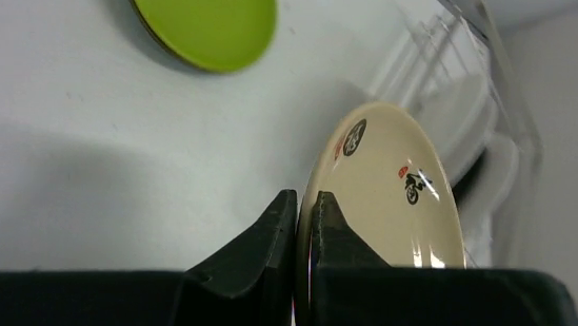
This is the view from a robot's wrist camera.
Q: How about the white plate near x=496, y=178, does it exceed 2 inches across? (Y/N)
A: N.
Q: How far would I have to move to get from the white plate near x=496, y=178 to the tan plate near x=378, y=165 in a straight line? Tell me briefly.
A: Straight line: 9 inches.
